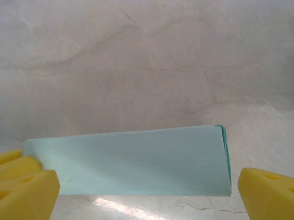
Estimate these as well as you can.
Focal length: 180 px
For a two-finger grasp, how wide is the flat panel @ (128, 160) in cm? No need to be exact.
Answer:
4 cm
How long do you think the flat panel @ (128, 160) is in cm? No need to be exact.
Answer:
13 cm
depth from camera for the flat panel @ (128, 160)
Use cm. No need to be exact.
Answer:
12 cm
